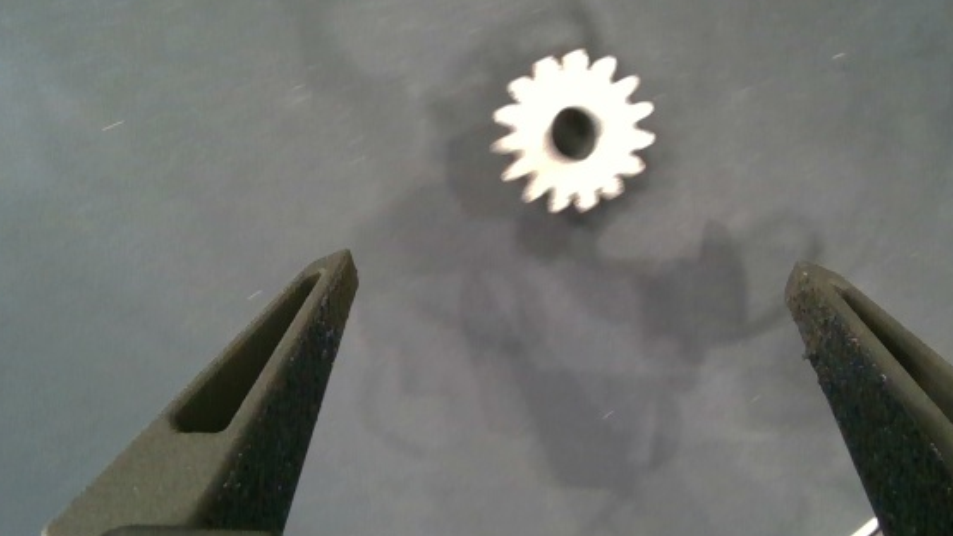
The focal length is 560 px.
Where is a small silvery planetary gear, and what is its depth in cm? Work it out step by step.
Location: (577, 138)
Edges: (537, 62), (605, 197)
Span in pixels = √((605 − 537)² + (197 − 62)²) = 151 px
Physical span ≈ 4.1 cm
Distance from the camera = focal length × physical span ÷ span in pixels = 560 × 4.1 ÷ 151 = 15.2 cm
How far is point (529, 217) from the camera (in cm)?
18.5
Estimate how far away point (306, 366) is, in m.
0.10
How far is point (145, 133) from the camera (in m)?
0.17
